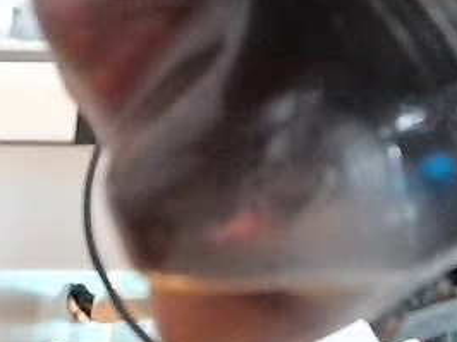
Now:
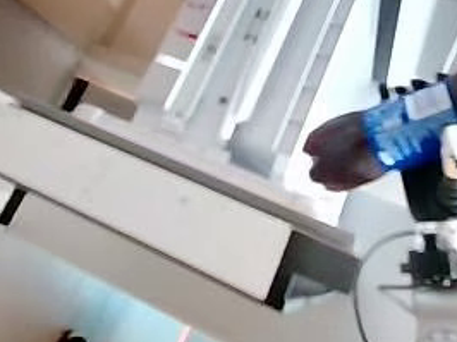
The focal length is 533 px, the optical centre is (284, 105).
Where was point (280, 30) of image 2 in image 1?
out of view
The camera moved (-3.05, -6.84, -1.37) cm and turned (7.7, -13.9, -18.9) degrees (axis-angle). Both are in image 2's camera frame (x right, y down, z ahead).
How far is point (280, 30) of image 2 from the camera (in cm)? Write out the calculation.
Same point in image 1: out of view, so can't triangulate
Estimated depth ≈ 43.7 cm
